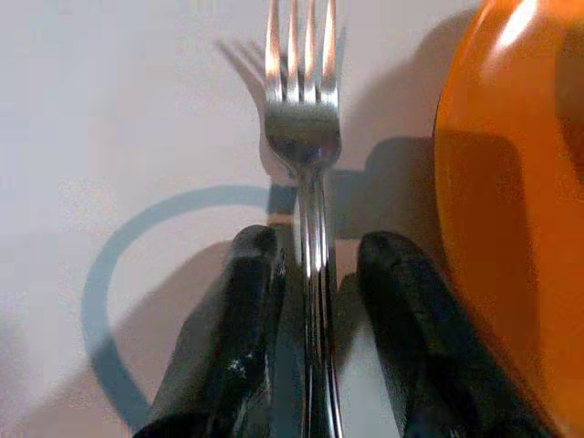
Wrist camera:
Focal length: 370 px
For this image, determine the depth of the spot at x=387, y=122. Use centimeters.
Roughly 11.9 cm from the viewpoint.
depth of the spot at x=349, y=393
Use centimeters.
The camera is 8.8 cm from the spot at x=349, y=393.
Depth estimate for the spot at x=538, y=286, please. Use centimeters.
It's 10.2 cm away.
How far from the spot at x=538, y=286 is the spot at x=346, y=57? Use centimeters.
Looks like 9.1 cm.
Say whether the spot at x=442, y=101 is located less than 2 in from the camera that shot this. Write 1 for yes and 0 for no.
0
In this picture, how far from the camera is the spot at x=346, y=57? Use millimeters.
It's roughly 123 mm from the lens.
